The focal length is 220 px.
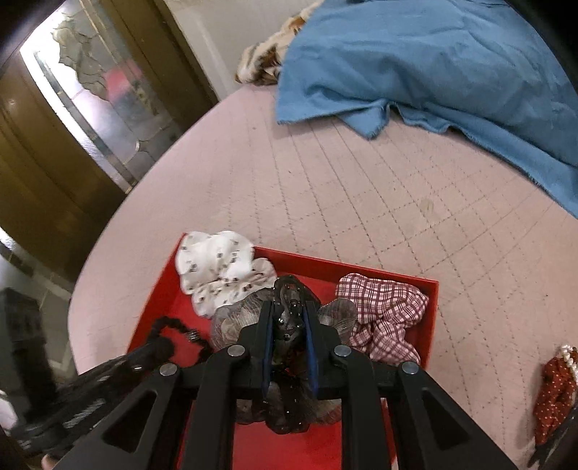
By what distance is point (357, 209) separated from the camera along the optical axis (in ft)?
0.718

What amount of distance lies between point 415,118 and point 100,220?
968 mm

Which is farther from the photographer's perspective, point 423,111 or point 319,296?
point 423,111

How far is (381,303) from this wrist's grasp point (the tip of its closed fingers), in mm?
60

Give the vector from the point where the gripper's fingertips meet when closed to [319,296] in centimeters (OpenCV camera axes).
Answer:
(2.7, 0.2, 5.2)

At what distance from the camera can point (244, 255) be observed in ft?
0.542

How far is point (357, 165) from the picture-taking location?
25.1 cm

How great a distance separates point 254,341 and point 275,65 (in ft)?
1.739

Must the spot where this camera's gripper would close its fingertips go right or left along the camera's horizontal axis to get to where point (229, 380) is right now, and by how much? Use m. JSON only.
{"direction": "left", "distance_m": 0.020}

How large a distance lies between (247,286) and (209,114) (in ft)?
1.786

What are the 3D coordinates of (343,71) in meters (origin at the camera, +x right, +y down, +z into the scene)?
(0.097, -0.298, 0.275)

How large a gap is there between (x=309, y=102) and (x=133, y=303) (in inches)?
16.28

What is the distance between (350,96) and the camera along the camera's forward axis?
0.299 m

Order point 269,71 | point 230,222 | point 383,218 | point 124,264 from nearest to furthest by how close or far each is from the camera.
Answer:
point 383,218, point 230,222, point 124,264, point 269,71

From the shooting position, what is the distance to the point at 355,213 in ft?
0.713

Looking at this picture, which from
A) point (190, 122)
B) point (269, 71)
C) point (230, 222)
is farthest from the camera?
point (190, 122)

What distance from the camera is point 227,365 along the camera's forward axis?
0.230 ft

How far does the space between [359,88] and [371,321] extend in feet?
1.157

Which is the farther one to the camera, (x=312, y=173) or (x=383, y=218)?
(x=312, y=173)

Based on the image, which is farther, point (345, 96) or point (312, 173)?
point (345, 96)

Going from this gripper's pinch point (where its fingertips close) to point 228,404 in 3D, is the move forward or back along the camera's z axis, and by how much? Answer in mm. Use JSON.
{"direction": "back", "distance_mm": 75}

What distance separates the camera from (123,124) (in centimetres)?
55.9

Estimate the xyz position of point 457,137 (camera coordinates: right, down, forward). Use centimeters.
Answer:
(27.0, -17.5, 23.6)

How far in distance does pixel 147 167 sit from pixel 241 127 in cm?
58.1

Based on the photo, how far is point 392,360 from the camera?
11.0 centimetres

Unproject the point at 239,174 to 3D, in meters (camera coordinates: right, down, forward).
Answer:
(-0.067, -0.109, 0.306)

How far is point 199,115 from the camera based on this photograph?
805mm
